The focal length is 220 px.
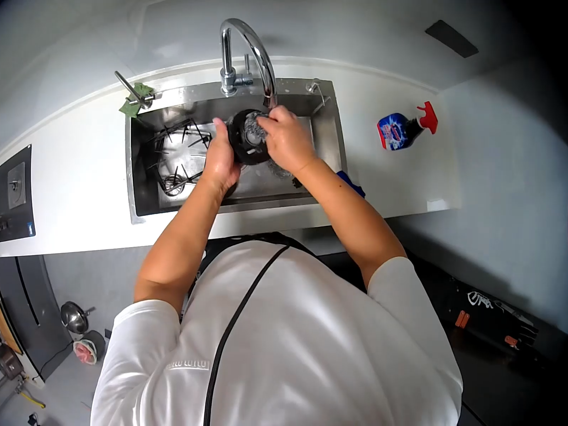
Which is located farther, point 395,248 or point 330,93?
point 330,93

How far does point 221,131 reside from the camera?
398mm

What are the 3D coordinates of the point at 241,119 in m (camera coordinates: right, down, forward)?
(-0.086, -0.201, 0.431)

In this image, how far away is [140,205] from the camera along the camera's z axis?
60.9 cm

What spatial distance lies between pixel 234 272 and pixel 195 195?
0.527 ft

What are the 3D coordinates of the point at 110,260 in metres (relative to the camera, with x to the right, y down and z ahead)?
(-1.256, 0.339, 1.190)

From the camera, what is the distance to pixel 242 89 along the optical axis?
24.66 inches

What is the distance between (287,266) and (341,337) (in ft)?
0.52

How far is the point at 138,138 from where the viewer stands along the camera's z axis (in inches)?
24.41

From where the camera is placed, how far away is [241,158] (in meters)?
0.42

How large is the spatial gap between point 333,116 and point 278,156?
41.5 cm

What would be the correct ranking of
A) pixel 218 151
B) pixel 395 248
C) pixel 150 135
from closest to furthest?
pixel 395 248 < pixel 218 151 < pixel 150 135

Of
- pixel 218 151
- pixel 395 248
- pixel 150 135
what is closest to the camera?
pixel 395 248

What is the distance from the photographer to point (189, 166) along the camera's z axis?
803 millimetres

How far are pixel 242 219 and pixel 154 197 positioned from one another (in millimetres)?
395

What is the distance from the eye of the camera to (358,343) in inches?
7.62

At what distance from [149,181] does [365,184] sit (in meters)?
0.80

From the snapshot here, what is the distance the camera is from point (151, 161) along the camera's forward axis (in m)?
0.71

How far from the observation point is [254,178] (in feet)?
2.82

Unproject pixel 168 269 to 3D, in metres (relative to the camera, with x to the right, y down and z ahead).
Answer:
(-0.188, 0.094, 0.316)

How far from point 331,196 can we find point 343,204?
2.8 cm
